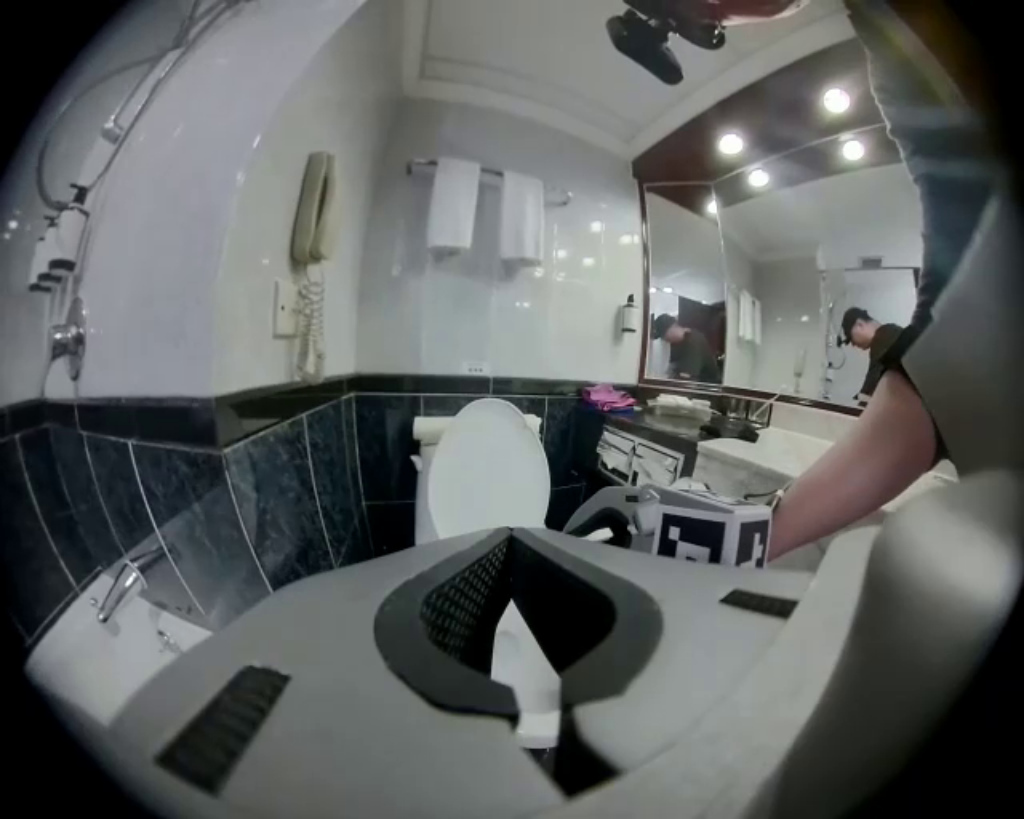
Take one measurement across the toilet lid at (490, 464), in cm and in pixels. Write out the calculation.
Actual size ≈ 33.2 cm
Endpoints: (429, 472), (545, 458)
Size in pixels = √((545 − 429)² + (472 − 458)²) = 117 px
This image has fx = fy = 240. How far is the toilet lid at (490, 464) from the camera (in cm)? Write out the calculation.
Distance = focal length × actual size / size in pixels = 240 × 33.2 / 117 = 68.1 cm
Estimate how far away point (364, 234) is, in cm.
61.8
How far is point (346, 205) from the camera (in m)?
0.44
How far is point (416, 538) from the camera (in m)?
0.69
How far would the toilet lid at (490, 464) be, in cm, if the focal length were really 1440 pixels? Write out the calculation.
Distance = focal length × actual size / size in pixels = 1440 × 33.2 / 117 = 408.6 cm
